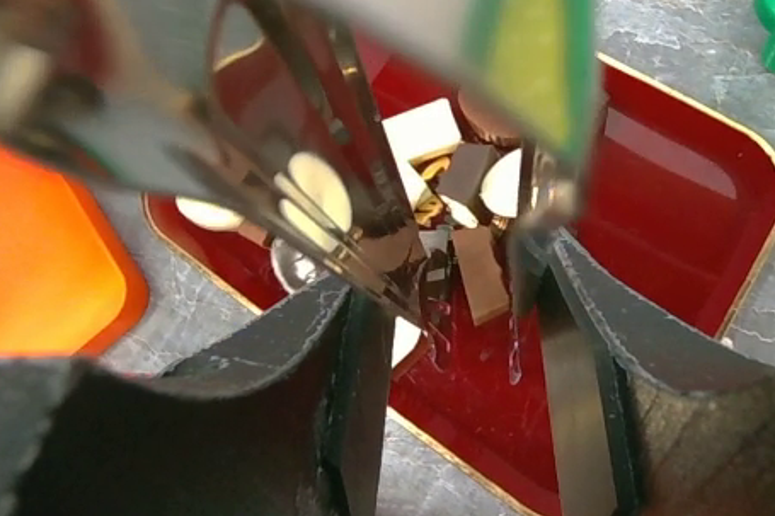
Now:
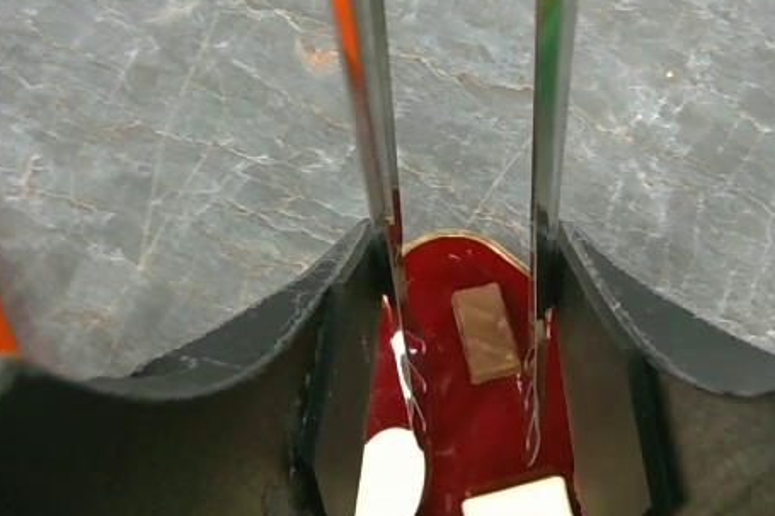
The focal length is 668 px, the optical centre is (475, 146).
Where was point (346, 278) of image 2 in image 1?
on the gripper
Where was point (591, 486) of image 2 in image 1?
on the gripper
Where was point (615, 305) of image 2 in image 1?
on the gripper
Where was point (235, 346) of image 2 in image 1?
on the gripper
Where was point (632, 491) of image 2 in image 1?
on the gripper
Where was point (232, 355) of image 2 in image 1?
on the gripper
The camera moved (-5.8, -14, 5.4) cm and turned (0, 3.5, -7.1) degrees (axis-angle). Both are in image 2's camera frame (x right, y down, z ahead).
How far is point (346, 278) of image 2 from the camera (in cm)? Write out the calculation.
Same point in image 1: it moves with the camera, so can't triangulate
Depth by eye ≈ 11.0 cm
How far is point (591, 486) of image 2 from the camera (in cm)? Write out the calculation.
Same point in image 1: it moves with the camera, so can't triangulate
Depth by eye ≈ 9.7 cm
